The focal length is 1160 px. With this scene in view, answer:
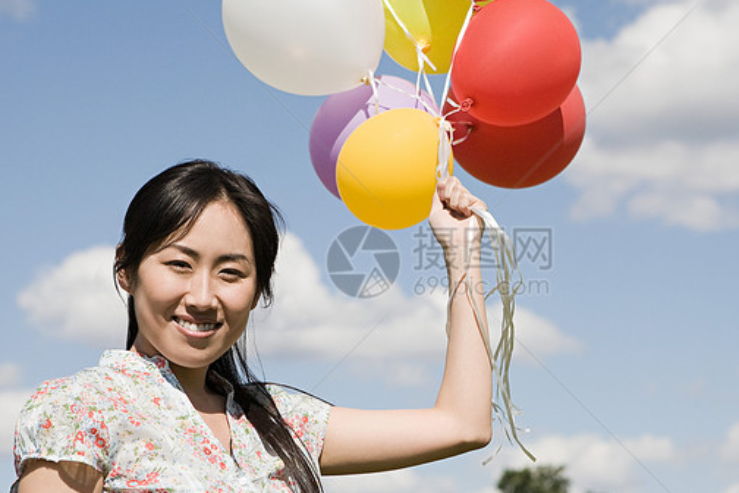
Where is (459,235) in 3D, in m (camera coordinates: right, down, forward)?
(0.22, -0.03, 2.81)

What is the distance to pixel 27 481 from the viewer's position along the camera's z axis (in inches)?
83.1

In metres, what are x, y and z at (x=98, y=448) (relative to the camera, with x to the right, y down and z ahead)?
(-0.49, 0.37, 2.13)

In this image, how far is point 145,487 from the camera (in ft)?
7.06

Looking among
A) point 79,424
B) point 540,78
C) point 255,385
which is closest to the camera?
point 79,424

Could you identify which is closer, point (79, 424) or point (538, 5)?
point (79, 424)

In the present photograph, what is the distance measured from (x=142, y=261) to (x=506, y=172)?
1829 millimetres

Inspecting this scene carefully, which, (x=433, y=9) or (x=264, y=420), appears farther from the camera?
(x=433, y=9)

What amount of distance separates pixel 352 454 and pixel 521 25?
1.65m

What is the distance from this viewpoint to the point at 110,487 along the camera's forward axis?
2.15 meters

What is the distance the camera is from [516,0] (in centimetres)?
377

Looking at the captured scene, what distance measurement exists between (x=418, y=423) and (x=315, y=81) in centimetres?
161

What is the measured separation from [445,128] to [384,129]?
224 millimetres

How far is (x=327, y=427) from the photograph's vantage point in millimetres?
2601

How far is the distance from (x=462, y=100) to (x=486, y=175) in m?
0.30

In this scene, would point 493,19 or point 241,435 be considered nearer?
point 241,435

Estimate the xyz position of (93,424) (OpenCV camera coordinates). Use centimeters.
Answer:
(-50, 33, 215)

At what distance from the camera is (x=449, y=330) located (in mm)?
2739

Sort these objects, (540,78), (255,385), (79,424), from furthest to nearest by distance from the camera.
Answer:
(540,78), (255,385), (79,424)

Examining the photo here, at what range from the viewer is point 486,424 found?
266 cm

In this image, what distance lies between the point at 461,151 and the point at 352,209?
44 cm

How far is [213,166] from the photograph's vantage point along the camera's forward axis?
243 centimetres

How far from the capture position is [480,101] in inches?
146
